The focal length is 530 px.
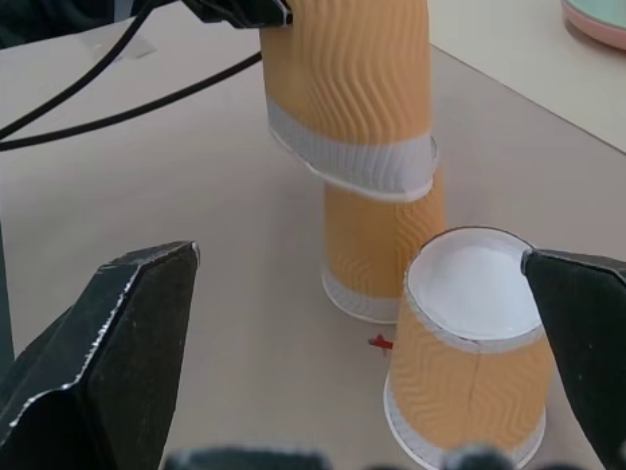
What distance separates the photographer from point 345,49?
17.0cm

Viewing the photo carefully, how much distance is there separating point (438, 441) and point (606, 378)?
141mm

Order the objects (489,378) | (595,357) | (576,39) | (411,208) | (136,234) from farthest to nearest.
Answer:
(576,39)
(136,234)
(411,208)
(489,378)
(595,357)

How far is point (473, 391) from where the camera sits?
0.573ft

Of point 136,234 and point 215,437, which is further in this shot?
point 136,234

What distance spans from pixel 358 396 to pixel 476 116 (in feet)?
0.83

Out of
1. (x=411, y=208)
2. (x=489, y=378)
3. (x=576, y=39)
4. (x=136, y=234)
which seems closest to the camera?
(x=489, y=378)

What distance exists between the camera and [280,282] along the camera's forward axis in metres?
0.30

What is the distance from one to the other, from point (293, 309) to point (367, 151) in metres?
0.12

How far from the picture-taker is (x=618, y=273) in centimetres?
7.4

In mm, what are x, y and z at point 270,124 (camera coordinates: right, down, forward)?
(-17, -46, 218)

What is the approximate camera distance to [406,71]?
0.18 m

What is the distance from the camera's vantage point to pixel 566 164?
1.150 ft

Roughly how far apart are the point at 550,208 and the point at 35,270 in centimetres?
32.3

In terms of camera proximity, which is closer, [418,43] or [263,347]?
[418,43]

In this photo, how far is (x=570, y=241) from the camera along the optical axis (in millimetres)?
300

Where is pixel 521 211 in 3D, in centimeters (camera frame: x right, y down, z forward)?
(12.8, -1.5, 32.2)

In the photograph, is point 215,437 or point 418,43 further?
point 215,437

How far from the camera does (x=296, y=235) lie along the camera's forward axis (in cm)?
33.0

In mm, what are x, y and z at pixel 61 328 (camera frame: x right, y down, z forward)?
(-31, 11, 65)

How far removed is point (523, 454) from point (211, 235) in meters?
0.22

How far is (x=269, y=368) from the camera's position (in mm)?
262

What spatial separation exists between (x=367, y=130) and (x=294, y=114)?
0.096 feet
